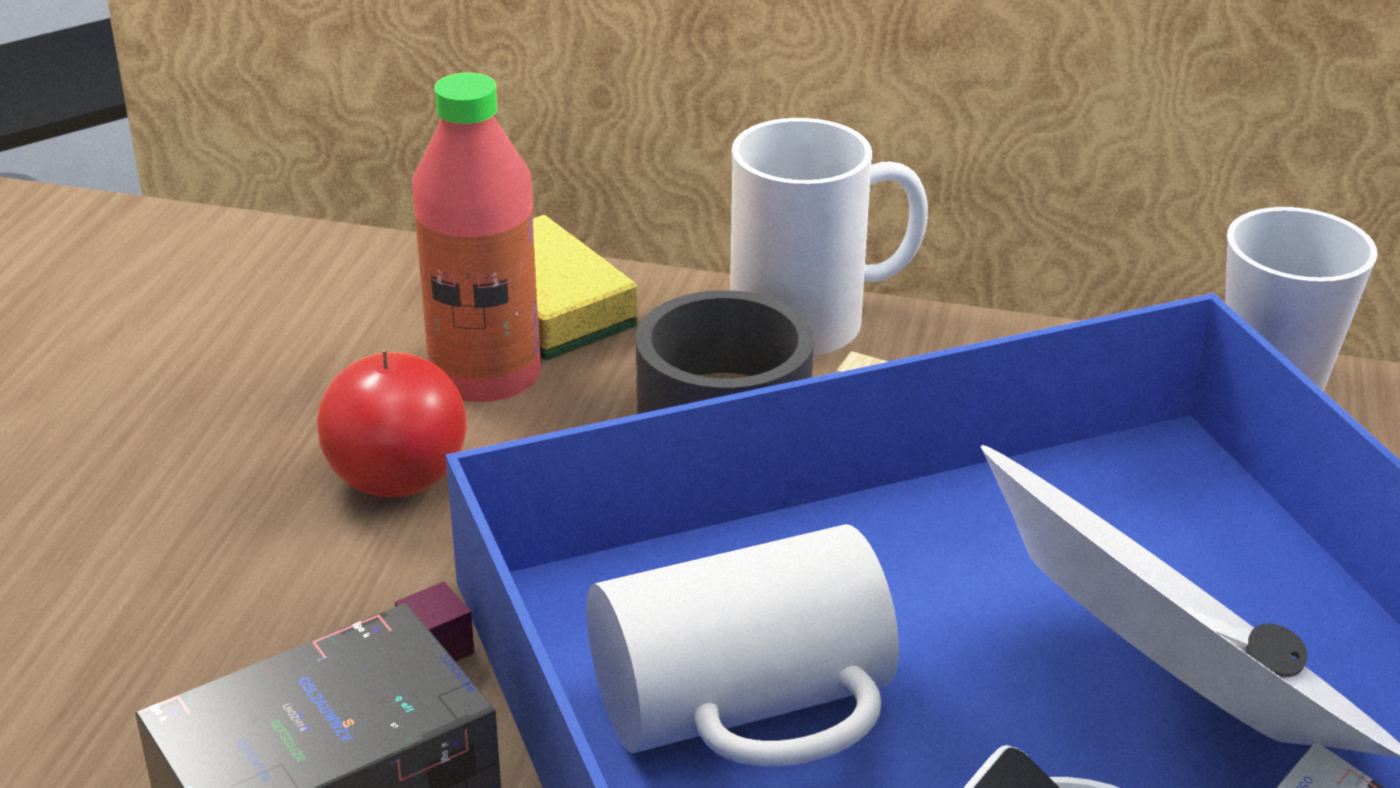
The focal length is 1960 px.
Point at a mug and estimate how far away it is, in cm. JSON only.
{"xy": [746, 645], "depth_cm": 79.7}
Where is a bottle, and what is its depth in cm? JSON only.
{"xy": [477, 247], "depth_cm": 99.0}
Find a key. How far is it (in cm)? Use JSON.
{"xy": [1264, 644], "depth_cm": 85.1}
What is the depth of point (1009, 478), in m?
0.752
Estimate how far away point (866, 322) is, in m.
1.110
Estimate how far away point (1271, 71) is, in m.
1.285
